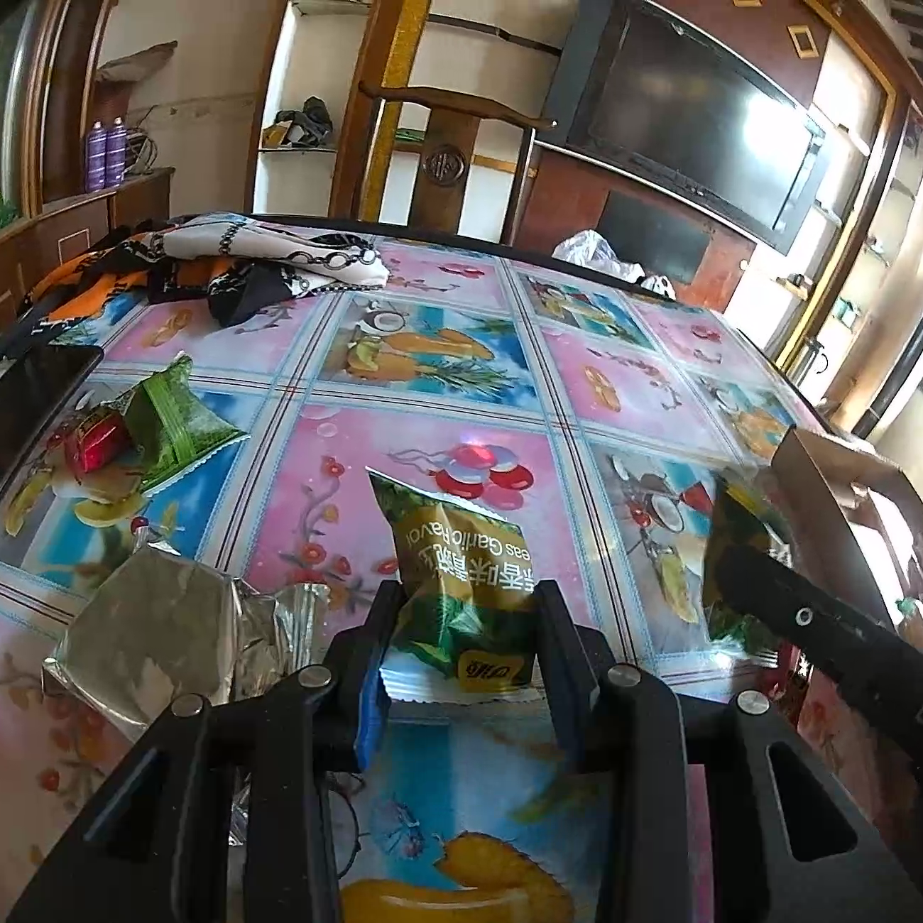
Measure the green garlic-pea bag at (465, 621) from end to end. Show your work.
Real size ≈ 4.9 cm
Opposite edges: (447, 500), (476, 692)
Apparent size = √((476 − 447)² + (692 − 500)²) = 194 px
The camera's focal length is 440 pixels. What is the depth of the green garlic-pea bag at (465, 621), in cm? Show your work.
Distance from the camera = focal length × real size / apparent size = 440 × 4.9 / 194 = 11.1 cm
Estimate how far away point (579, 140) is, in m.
1.05
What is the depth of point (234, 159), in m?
1.01
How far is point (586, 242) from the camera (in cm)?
131.5
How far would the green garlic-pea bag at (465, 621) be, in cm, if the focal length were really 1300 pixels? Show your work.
Distance from the camera = focal length × real size / apparent size = 1300 × 4.9 / 194 = 32.8 cm
